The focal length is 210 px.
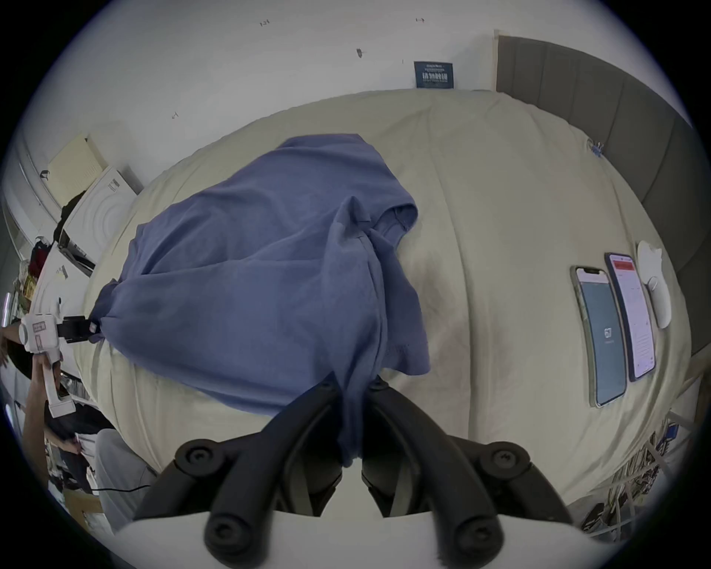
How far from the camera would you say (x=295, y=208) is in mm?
223

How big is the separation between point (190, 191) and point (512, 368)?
2.148 ft

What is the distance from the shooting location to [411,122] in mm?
319

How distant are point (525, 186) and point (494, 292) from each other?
180 mm

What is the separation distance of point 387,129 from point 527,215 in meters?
0.28

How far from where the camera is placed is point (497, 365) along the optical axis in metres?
0.12

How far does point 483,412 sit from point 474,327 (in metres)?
0.06

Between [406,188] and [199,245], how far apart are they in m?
0.28

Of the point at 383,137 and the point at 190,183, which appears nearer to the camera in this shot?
the point at 383,137

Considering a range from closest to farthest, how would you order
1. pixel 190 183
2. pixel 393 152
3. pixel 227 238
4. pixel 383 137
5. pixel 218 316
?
1. pixel 218 316
2. pixel 227 238
3. pixel 393 152
4. pixel 383 137
5. pixel 190 183

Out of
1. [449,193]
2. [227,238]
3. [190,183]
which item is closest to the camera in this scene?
[449,193]

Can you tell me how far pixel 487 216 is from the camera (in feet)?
0.61

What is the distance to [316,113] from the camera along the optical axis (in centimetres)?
47.7

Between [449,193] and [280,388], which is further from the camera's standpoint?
[449,193]

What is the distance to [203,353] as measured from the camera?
170 millimetres

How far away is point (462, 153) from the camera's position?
244 millimetres

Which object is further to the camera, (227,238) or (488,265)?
(227,238)

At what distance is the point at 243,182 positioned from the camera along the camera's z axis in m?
0.26

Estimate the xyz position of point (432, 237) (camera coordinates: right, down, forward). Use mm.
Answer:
(72, -45, 186)

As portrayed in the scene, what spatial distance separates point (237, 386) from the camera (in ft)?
0.51

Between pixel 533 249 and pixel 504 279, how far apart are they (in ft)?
0.19

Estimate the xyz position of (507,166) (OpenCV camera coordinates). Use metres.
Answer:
(0.219, -0.169, 0.218)

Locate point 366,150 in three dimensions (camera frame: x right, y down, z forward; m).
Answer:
(0.014, -0.175, 0.239)
